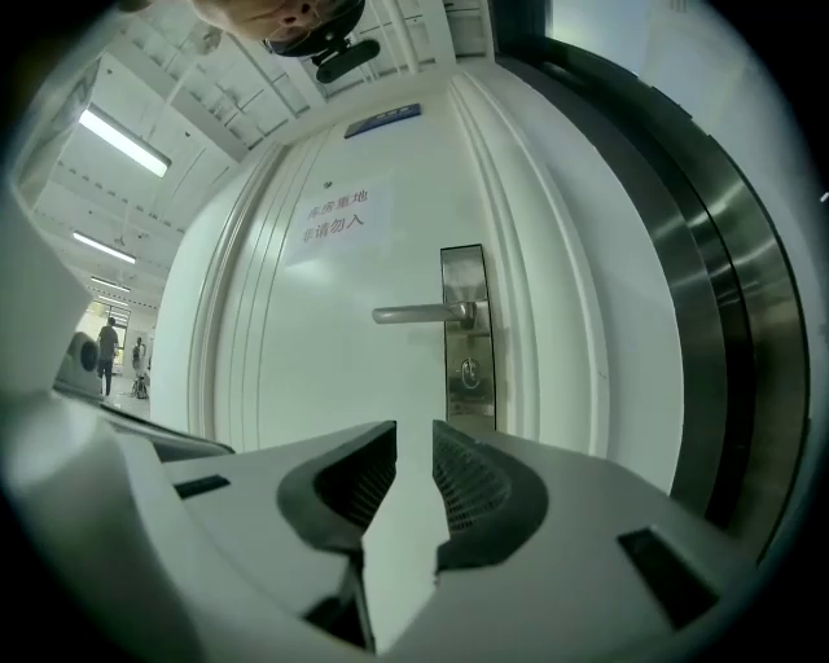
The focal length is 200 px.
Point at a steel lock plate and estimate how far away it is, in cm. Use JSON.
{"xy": [466, 341], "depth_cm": 27.2}
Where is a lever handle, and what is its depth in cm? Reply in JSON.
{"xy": [421, 315], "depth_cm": 25.6}
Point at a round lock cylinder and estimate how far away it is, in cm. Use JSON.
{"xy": [469, 372], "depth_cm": 26.2}
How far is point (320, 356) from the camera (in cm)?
34.7
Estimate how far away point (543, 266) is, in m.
0.23
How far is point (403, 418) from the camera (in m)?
0.28
